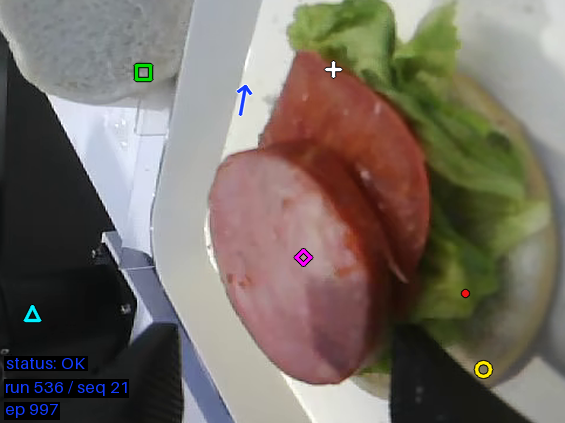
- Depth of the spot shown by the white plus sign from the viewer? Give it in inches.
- 4.9 inches from the camera.
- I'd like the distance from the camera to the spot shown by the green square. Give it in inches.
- 10.3 inches from the camera.
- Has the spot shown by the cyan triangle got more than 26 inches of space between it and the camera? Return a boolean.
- false
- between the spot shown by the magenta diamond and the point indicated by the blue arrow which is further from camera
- The point indicated by the blue arrow is further away.
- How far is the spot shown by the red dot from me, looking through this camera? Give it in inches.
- It's roughly 4.6 inches from the lens.
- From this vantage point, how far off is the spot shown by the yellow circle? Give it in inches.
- That's 5.3 inches.
